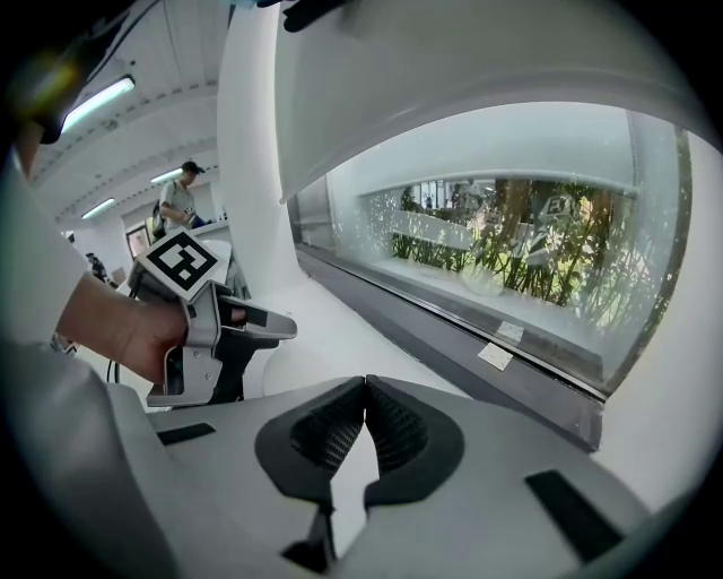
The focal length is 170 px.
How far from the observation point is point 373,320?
363 mm

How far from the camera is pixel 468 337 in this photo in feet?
0.83

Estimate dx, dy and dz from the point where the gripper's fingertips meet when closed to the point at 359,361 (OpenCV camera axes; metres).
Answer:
(0.000, 0.071, 0.186)

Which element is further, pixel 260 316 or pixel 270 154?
pixel 270 154

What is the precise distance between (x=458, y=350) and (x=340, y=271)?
1.420 ft

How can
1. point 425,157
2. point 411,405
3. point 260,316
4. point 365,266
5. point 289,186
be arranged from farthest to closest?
point 365,266
point 289,186
point 425,157
point 260,316
point 411,405

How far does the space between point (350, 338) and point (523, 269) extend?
15.14 inches

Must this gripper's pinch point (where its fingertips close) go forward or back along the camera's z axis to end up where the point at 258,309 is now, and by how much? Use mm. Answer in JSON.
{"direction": "forward", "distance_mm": 69}

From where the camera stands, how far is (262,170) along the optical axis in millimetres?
470

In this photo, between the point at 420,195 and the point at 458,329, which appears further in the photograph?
the point at 420,195

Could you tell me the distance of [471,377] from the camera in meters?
0.20

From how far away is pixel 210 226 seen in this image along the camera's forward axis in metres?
1.11

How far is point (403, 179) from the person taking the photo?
1.373 feet

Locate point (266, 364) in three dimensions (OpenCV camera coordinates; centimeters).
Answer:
(-19.1, 14.3, 29.5)

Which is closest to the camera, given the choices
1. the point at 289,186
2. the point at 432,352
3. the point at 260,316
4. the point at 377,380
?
the point at 377,380

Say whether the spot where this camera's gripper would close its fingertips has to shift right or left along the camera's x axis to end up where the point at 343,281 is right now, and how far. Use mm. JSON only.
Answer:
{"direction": "left", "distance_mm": 51}

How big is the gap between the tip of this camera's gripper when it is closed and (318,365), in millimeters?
212

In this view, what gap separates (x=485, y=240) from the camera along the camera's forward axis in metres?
0.31

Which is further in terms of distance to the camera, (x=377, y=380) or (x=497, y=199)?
(x=497, y=199)

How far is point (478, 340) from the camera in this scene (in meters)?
0.24

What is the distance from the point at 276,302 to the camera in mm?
538

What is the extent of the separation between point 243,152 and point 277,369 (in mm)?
673

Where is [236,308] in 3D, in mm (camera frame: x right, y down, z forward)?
(-136, 18, 159)

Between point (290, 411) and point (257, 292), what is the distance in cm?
68.7

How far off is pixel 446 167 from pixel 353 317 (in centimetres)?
40.9

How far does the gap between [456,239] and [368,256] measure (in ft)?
1.12

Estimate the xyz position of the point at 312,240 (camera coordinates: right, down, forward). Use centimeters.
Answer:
(-34.7, -34.6, 110.6)
